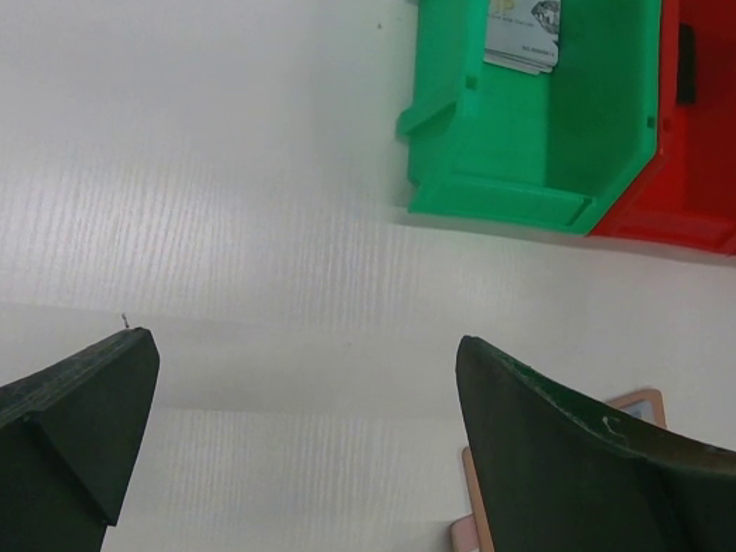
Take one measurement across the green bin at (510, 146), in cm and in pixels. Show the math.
Real size ~ 13.1 cm
Edges: (416, 78), (657, 87)
Size in the image = sqrt((657 - 416)**2 + (87 - 78)**2) = 241 px
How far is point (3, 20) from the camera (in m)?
0.28
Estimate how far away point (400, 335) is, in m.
0.33
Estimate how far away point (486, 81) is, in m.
0.35
